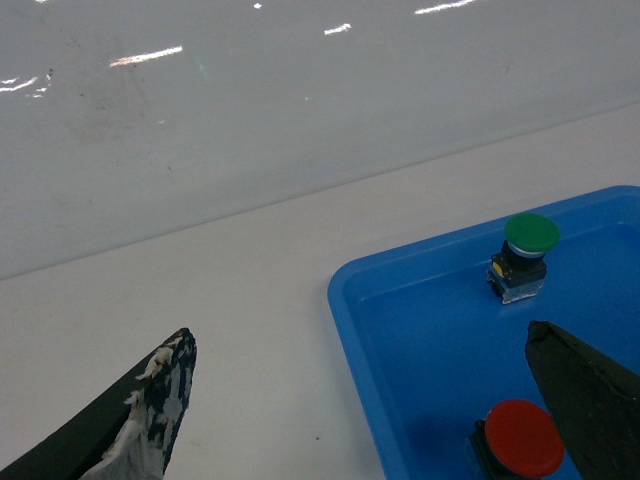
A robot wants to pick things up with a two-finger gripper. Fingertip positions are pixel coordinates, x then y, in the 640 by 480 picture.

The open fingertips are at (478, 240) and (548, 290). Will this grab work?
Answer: Yes

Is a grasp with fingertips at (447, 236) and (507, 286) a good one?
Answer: No

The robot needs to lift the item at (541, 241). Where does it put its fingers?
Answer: [[485, 246], [565, 267]]

